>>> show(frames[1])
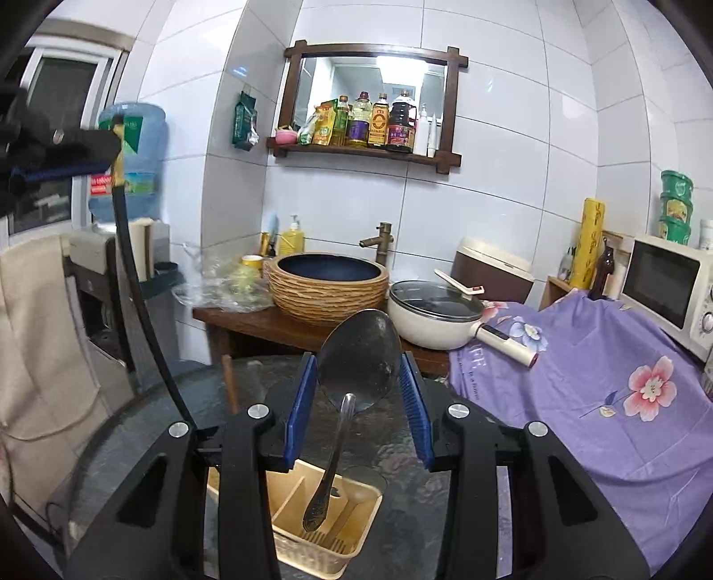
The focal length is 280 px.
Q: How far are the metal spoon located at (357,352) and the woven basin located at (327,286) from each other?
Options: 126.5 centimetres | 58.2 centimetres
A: 58.2 centimetres
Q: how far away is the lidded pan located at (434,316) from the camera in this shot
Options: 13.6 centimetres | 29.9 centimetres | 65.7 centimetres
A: 65.7 centimetres
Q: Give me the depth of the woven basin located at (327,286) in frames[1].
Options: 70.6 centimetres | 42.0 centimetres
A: 70.6 centimetres
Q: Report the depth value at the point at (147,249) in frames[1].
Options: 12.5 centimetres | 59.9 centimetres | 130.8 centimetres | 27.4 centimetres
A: 59.9 centimetres
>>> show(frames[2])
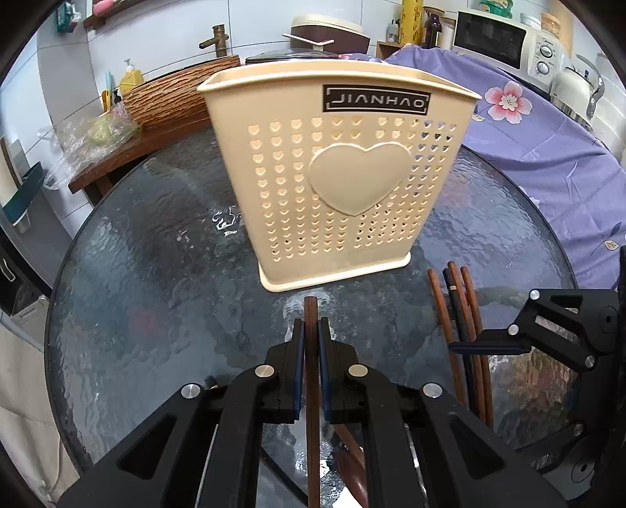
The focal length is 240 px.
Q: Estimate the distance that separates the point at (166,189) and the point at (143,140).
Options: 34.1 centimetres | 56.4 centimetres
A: 34.1 centimetres
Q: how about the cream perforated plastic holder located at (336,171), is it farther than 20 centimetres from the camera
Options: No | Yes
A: No
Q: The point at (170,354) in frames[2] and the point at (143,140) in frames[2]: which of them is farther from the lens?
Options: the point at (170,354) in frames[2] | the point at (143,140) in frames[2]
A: the point at (143,140) in frames[2]
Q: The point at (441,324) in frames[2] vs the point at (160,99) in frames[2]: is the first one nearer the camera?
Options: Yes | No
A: Yes
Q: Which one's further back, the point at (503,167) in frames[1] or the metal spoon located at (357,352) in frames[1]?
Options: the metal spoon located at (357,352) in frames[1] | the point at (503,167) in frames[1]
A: the point at (503,167) in frames[1]
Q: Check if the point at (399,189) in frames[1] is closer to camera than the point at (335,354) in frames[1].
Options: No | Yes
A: No
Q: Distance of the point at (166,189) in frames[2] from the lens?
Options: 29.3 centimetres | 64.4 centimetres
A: 29.3 centimetres
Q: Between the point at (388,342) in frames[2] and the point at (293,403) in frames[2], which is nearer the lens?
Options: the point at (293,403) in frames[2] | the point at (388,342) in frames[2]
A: the point at (293,403) in frames[2]
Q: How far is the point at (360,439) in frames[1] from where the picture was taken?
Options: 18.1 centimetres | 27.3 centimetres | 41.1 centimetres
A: 41.1 centimetres
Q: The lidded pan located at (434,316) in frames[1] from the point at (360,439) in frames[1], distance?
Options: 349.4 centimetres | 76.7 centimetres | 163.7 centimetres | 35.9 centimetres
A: 35.9 centimetres
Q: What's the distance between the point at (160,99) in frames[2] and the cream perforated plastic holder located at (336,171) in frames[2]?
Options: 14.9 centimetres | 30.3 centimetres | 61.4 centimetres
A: 61.4 centimetres
